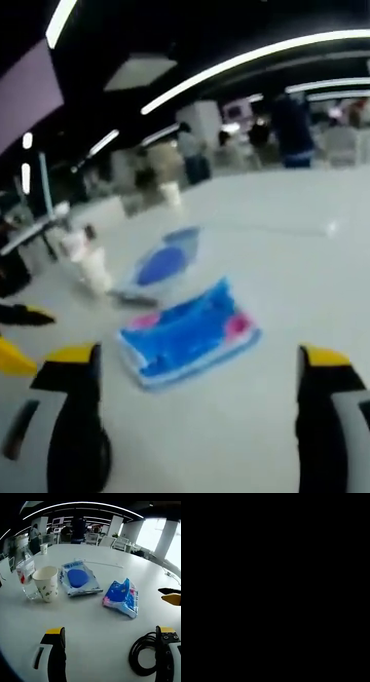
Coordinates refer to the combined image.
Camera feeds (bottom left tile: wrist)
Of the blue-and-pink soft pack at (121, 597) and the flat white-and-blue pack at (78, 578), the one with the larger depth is the flat white-and-blue pack.
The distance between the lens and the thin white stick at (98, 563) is seventeen inches.
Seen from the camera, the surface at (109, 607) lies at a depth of nine inches.
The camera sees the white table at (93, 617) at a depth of seven inches.
